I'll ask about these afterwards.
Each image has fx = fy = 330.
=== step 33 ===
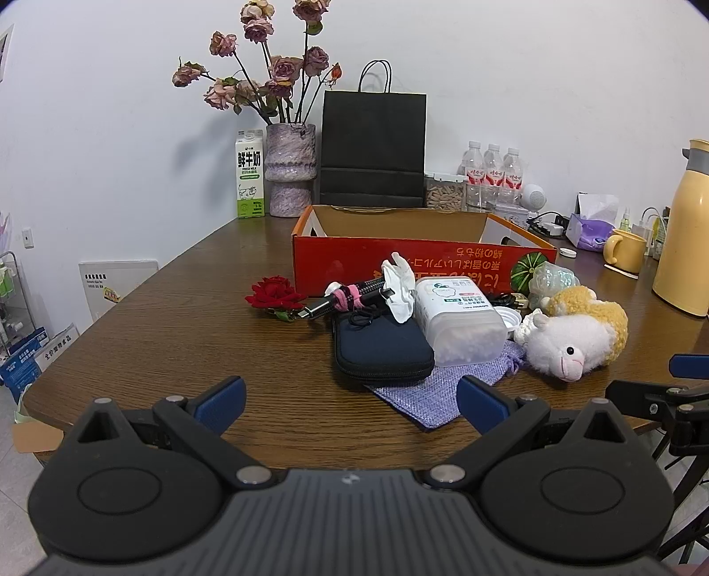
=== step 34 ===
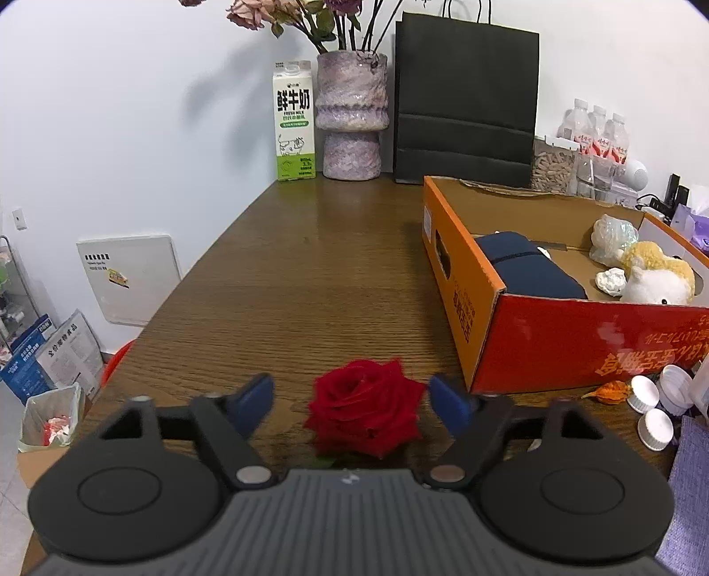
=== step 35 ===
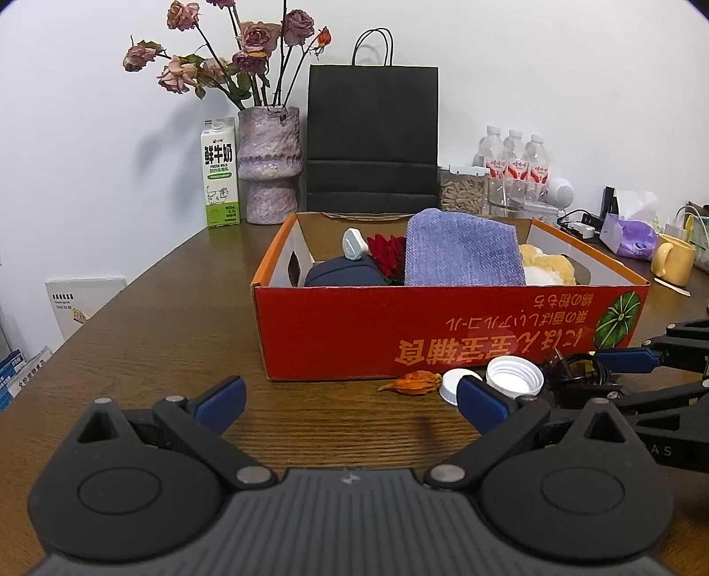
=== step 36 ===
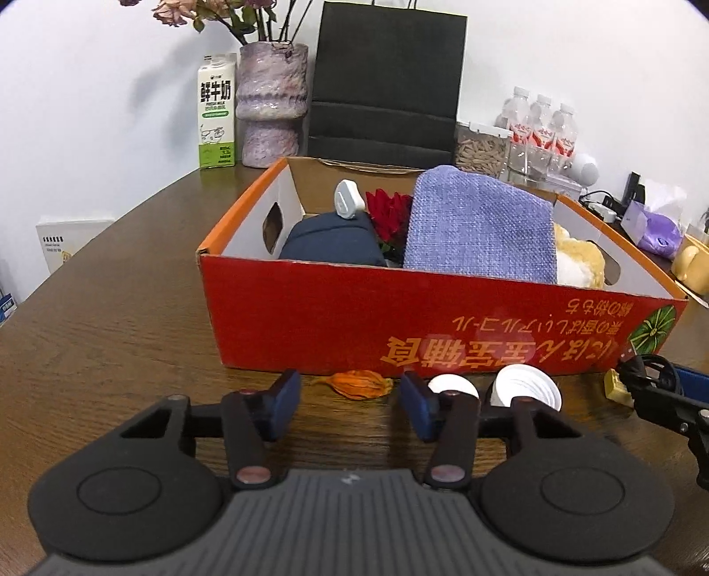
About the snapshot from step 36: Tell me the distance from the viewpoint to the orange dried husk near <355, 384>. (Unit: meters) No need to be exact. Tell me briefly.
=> About 0.16 m from the camera.
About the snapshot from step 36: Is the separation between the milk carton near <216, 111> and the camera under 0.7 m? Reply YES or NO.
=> YES
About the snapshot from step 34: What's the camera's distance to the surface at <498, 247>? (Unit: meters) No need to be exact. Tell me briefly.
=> About 0.25 m.
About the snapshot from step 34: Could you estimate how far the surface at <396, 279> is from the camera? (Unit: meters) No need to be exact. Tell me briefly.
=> 0.29 m from the camera.
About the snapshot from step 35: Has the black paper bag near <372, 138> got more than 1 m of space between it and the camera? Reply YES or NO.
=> NO
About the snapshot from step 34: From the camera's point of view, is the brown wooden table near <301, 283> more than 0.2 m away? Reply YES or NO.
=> YES
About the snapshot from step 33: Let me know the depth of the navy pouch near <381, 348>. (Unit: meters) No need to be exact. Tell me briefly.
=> About 0.23 m.
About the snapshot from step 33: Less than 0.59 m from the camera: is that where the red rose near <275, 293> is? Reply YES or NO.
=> YES
